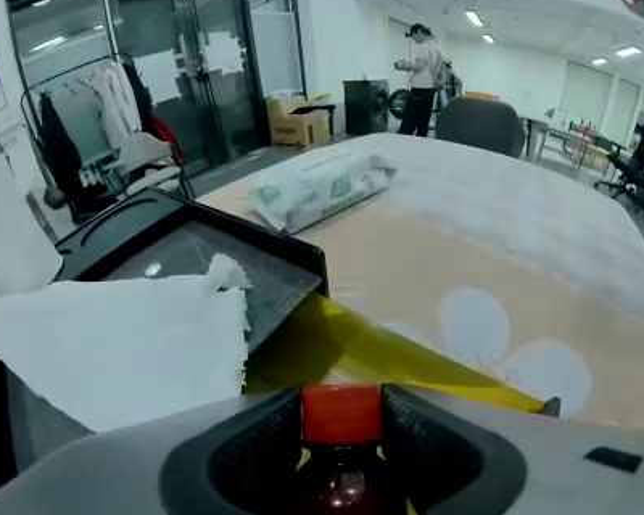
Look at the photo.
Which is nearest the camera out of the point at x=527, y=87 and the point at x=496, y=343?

the point at x=496, y=343

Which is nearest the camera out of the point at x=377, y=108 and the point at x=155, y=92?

the point at x=155, y=92

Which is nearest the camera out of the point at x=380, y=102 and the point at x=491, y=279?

the point at x=491, y=279

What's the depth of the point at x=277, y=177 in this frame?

0.31 meters

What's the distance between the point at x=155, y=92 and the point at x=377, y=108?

3.12 meters

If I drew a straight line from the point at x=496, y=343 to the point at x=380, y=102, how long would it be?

4.35 meters

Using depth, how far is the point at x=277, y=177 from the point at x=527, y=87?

7.66 meters

